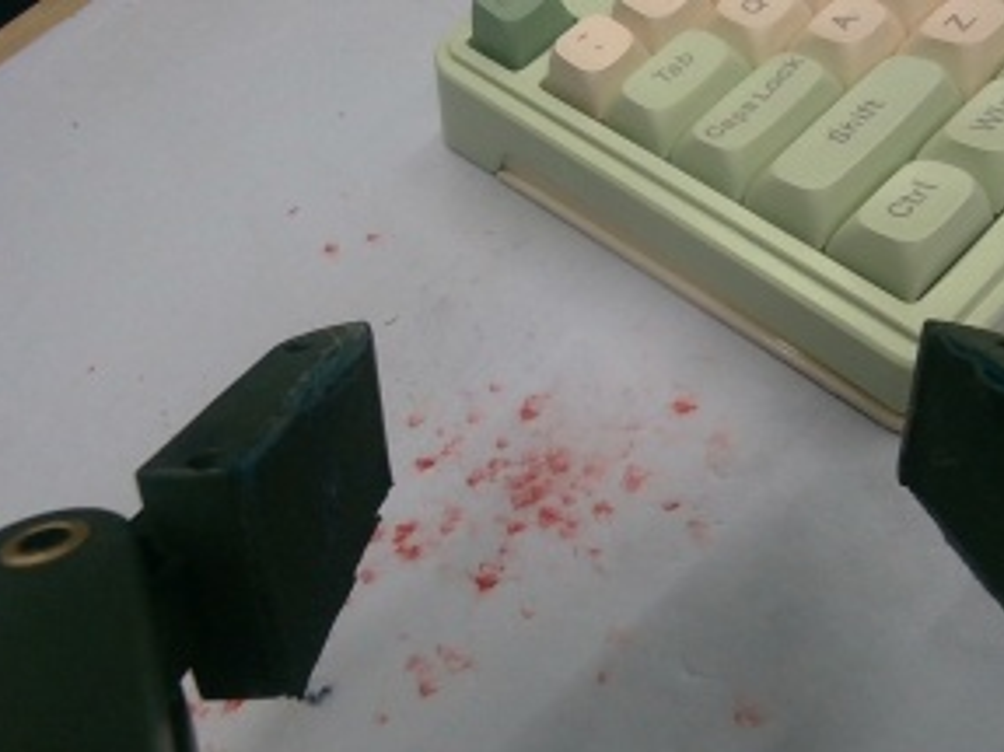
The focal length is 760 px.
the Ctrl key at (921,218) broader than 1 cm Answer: yep
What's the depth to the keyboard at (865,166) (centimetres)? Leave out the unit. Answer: 13.0
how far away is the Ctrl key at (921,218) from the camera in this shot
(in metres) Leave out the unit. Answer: 0.122
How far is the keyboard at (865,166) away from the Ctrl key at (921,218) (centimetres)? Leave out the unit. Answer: 1.5
